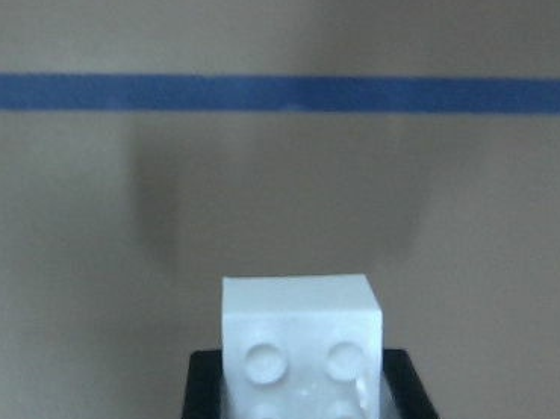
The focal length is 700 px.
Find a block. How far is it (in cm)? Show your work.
Position in the image: (301, 336)
Opposite edges: (224, 368), (380, 365)
Size in the image = √((380 - 224)² + (368 - 365)²) = 156 px
True size ≈ 3.1 cm
Distance = focal length × true size / size in the image = 700 × 3.1 / 156 = 13.9 cm
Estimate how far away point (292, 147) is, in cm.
18.6
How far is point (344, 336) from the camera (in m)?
0.14
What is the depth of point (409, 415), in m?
0.12
